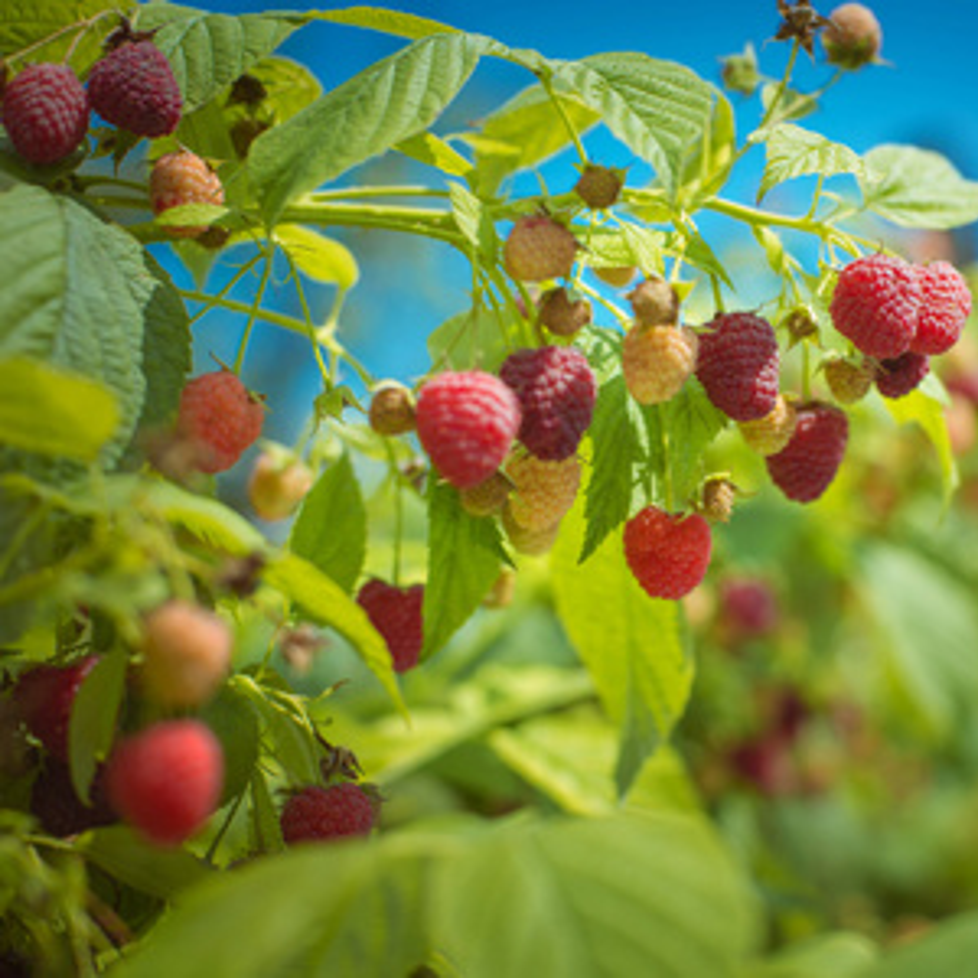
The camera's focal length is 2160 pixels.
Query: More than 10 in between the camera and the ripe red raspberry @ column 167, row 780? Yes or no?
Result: yes
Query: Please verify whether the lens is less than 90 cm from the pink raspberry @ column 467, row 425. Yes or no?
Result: yes
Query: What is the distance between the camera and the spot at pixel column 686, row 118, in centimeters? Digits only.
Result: 42.7
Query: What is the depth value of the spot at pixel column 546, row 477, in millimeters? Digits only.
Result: 442
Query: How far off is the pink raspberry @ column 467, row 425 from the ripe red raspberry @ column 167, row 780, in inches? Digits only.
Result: 3.8
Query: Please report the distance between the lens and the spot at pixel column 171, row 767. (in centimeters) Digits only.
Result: 34.5
